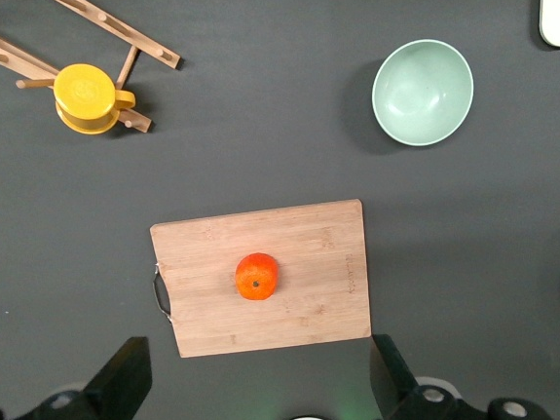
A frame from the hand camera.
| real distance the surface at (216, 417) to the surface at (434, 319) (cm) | 43 |
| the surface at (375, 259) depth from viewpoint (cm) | 61 |
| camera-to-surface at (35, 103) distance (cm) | 56 |
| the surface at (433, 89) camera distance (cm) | 53 |
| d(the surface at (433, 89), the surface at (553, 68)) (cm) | 18 |
